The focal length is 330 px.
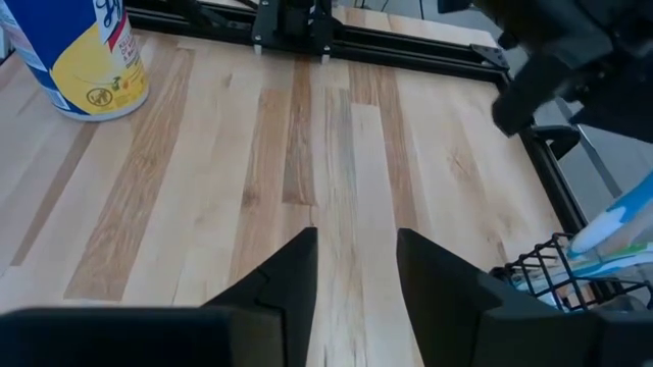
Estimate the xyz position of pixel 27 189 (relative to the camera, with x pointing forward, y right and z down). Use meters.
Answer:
(0.329, -0.302, 0.005)

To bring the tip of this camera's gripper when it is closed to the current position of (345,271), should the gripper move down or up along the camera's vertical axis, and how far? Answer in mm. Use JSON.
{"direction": "down", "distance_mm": 71}

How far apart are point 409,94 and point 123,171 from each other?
1.355 feet

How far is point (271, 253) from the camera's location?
33.5cm

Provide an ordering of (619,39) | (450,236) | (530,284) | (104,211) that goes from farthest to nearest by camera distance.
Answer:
1. (450,236)
2. (104,211)
3. (530,284)
4. (619,39)

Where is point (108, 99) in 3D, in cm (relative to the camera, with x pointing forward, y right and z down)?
(37.1, -24.7, -9.7)

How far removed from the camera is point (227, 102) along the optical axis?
446 millimetres

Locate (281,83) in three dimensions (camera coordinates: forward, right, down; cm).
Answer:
(48.7, -6.8, -15.0)

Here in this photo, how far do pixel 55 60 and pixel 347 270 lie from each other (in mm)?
355

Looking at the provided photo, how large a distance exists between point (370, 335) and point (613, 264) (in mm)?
201

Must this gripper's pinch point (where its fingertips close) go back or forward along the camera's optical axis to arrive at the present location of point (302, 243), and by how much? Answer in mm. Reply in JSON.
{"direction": "back", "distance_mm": 18}

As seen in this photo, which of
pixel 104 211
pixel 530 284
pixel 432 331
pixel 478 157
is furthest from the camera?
pixel 478 157

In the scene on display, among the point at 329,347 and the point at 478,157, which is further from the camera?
the point at 478,157

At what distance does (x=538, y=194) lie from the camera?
0.448 m

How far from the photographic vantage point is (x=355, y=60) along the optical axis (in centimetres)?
55.1

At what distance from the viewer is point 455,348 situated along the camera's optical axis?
0.221ft

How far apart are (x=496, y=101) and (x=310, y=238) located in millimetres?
145

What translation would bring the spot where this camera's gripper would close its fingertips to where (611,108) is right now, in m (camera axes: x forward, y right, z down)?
(0.080, 0.154, -0.063)

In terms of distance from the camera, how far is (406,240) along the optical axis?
0.097m

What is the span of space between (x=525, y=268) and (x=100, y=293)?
0.392m

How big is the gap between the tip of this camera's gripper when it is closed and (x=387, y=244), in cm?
26.6

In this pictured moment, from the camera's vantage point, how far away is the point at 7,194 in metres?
0.322

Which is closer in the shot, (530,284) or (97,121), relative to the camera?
(530,284)

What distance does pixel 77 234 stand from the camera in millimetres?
312

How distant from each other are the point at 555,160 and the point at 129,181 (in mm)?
554

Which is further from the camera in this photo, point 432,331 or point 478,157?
point 478,157

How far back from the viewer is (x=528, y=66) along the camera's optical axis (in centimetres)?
16.1
